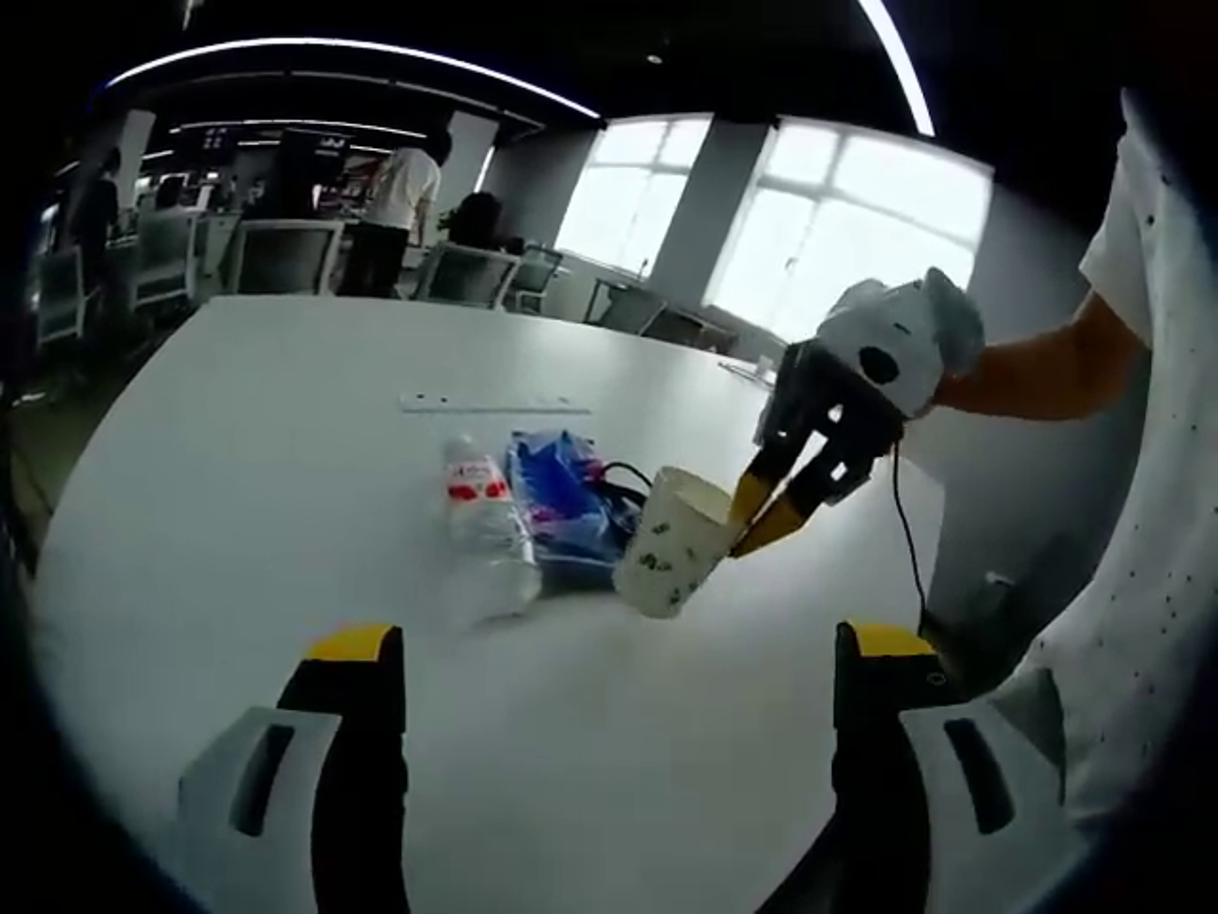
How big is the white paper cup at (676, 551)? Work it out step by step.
Real size ≈ 9.8 cm
Endpoints: (648, 616), (707, 481)
Apparent size = √((707 - 648)² + (616 - 481)²) = 147 px
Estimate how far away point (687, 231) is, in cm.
294.4
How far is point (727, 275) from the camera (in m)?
2.796
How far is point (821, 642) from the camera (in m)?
0.333
